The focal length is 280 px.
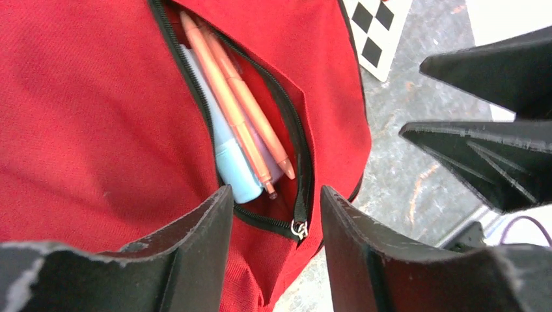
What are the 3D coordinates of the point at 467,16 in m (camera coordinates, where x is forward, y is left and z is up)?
(0.574, -0.386, 0.290)

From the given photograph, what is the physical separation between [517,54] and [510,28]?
1.738 feet

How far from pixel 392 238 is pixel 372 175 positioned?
1.127 ft

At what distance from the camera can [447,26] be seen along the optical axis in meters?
0.534

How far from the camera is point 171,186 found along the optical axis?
16.4 cm

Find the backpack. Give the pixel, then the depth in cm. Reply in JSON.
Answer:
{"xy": [78, 117], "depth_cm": 13.8}

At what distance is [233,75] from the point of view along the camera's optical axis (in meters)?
0.203

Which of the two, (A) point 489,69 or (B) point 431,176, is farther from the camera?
(B) point 431,176

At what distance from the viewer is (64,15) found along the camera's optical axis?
140mm

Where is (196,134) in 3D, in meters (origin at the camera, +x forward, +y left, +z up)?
(0.180, 0.054, 0.014)

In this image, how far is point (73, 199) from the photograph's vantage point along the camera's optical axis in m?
0.122

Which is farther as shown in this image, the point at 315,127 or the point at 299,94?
the point at 315,127

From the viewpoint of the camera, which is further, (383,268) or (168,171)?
(168,171)

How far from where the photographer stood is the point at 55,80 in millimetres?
133

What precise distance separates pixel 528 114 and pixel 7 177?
11.60 inches

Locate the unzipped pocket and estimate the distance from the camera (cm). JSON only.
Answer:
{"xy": [289, 124], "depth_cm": 20.5}

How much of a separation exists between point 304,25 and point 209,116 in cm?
16.1

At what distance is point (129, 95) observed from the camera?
0.155 meters

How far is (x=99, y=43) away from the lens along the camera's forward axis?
149 mm
